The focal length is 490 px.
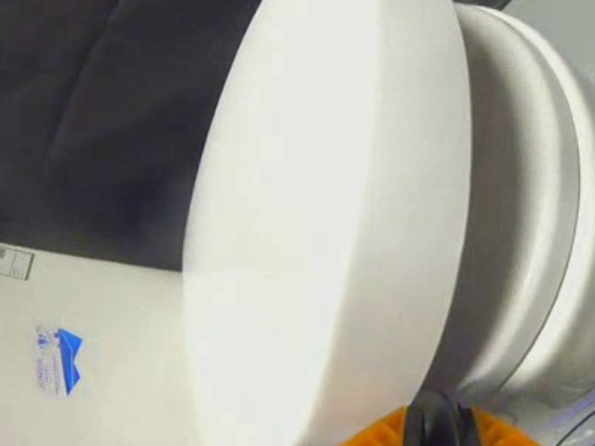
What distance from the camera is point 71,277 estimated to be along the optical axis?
53.0 centimetres

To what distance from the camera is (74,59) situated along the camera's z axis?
78.0 centimetres

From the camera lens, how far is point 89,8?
71.8cm

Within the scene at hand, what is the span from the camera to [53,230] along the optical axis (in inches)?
40.81

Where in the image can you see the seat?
(528, 212)

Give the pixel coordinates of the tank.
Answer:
(53, 394)

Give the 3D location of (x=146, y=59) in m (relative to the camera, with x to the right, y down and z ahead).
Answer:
(-0.307, -0.340, 0.840)

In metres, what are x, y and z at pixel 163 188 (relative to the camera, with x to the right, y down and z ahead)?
(-0.314, -0.085, 1.081)

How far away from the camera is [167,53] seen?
84.8 centimetres

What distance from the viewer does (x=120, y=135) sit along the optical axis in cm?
94.2

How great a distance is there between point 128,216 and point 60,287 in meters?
0.61

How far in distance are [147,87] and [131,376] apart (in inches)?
25.74

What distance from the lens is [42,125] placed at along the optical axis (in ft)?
2.78

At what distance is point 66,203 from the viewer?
1.00 meters
